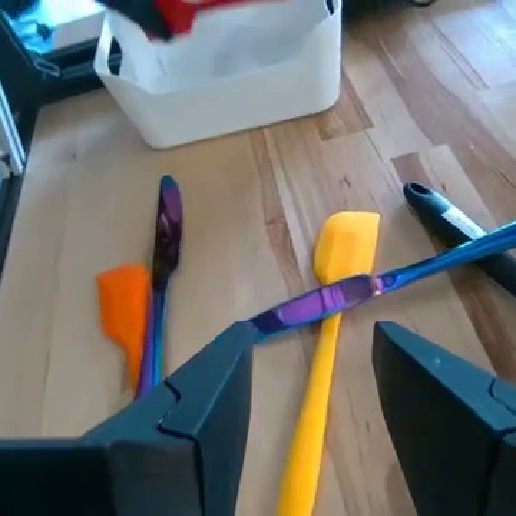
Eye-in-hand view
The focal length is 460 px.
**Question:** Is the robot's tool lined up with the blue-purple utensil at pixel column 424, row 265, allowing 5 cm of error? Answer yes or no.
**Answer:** no

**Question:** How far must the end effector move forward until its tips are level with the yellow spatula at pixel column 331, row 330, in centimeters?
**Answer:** About 14.4 cm, forward only.

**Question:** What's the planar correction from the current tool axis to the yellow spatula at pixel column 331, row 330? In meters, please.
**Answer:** To line the gripper up with the yellow spatula at pixel column 331, row 330 in its own frame, it should move 0.022 m to the right and 0.080 m down.

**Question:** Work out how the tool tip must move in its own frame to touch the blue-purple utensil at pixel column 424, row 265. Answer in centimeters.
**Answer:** Shift 7.8 cm to the right, 4.5 cm down and 16.0 cm forward.

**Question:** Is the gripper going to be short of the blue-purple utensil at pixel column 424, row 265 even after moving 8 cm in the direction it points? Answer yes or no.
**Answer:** yes

